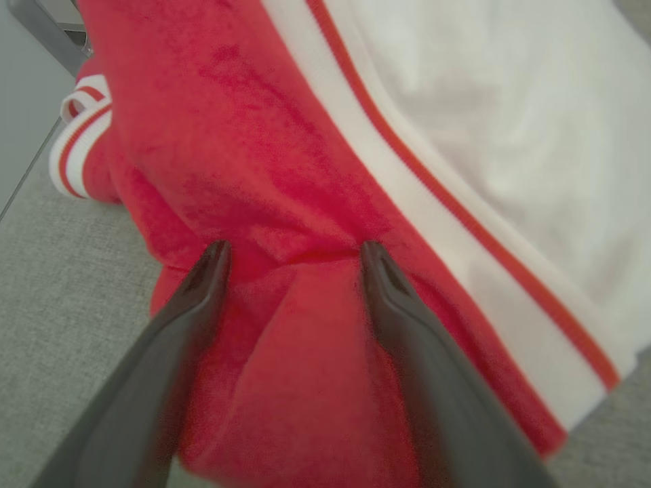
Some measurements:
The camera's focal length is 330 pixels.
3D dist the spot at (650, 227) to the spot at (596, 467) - 7.0cm
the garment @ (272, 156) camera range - 9.8cm
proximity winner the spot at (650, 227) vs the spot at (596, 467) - the spot at (596, 467)
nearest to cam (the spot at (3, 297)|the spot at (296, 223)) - the spot at (296, 223)
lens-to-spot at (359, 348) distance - 9.1cm
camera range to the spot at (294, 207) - 10.0cm
